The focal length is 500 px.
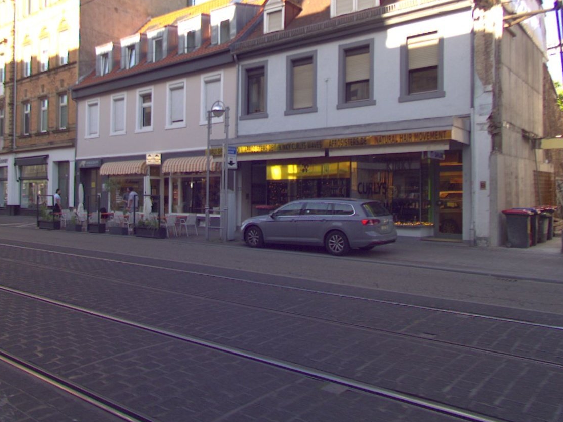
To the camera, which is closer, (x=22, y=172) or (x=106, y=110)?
(x=106, y=110)

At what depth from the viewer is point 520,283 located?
10.1 m

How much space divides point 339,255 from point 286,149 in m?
5.17

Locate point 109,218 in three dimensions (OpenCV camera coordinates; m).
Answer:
(-7.65, 0.36, 21.75)

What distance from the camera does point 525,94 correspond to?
59.3 feet

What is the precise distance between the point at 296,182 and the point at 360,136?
4.21 metres

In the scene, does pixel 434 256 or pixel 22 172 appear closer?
pixel 434 256

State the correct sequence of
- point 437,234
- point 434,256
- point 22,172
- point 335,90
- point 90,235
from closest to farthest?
point 434,256, point 437,234, point 335,90, point 90,235, point 22,172

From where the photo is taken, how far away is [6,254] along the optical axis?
37.8 feet

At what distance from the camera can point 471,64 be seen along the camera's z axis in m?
15.4

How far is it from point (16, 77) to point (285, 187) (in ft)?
76.6

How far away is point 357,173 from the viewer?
17.9 meters

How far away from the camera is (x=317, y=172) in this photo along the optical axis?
18.5m

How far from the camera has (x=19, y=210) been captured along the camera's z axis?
3210cm

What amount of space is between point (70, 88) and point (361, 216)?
69.5 ft

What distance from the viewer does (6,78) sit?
32.5 metres

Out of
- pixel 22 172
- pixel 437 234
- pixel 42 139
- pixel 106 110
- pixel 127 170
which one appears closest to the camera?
pixel 437 234

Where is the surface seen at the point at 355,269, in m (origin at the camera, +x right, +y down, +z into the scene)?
(1.59, 1.23, 11.38)

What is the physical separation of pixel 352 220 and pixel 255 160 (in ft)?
19.7

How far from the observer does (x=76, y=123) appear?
27782 millimetres

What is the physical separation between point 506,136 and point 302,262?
315 inches

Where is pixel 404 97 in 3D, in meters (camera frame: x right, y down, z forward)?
(3.94, -3.57, 16.56)

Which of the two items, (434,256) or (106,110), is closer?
(434,256)
